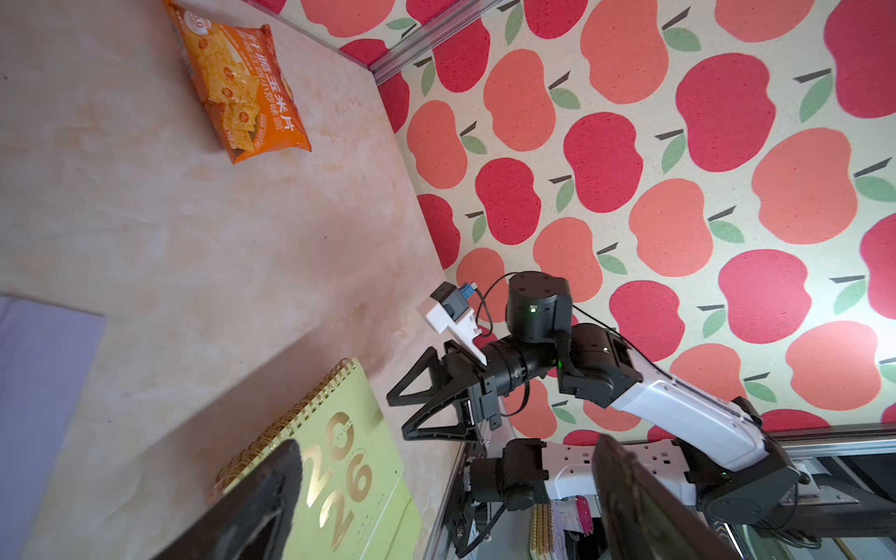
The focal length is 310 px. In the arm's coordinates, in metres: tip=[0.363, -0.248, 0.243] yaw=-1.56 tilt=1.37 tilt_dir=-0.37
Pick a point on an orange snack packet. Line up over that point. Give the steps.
Orange snack packet: at (231, 63)
Spot straight below the gripper: (102, 495)
Offset right in the image ≈ -0.091 m, after correcting for the viewing angle (in raw pixels, the point is right of the landing spot)
Offset up in the image ≈ 0.306 m
Image right, in the arm's axes = (cos(yaw), sin(yaw)) = (cos(-1.56), sin(-1.56)) = (0.011, -1.000)
Image up, in the arm's axes = (-sin(yaw), cos(yaw)) = (1.000, 0.011)
Move = offset right × image right + offset up × image up = -0.091 × (0.011, -1.000) + 0.306 × (1.000, 0.011) = (0.305, 0.094) m
New position = tip + move = (0.363, -0.248) + (0.305, 0.094) = (0.668, -0.154) m
Distance to move = √(0.305² + 0.094²) = 0.319 m
Lined up before the move (within 0.02 m)? 0.319 ≥ 0.02, so no
